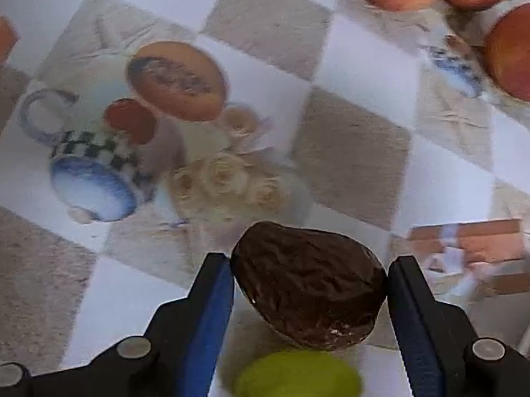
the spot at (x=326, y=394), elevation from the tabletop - 3.5 cm
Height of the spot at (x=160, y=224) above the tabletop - 0.0 cm
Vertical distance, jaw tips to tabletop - 7.0 cm
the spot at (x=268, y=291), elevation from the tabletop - 8.3 cm
